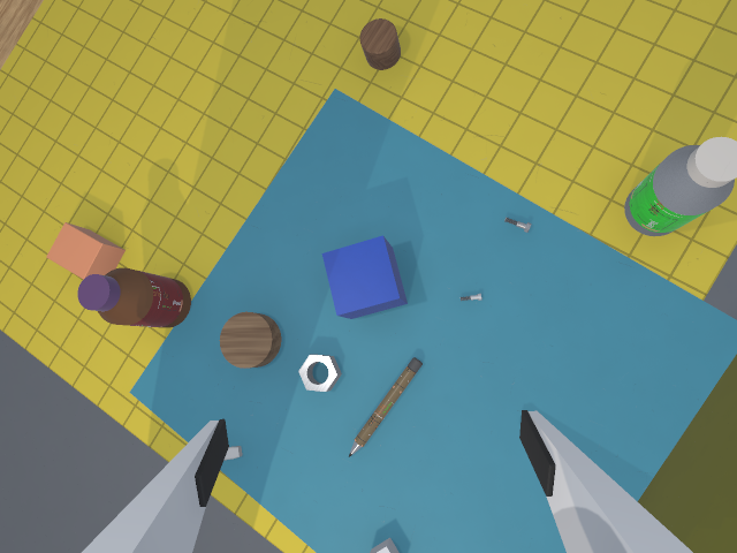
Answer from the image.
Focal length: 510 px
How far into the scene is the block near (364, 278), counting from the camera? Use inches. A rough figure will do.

17

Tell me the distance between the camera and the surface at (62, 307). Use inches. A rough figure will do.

22

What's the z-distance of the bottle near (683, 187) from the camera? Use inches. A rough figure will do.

14

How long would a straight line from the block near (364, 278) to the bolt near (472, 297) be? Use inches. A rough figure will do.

4

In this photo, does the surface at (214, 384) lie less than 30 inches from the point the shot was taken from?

Yes

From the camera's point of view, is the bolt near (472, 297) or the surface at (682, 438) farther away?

surface at (682, 438)

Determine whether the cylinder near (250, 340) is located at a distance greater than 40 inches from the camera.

No

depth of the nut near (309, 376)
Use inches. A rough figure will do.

19

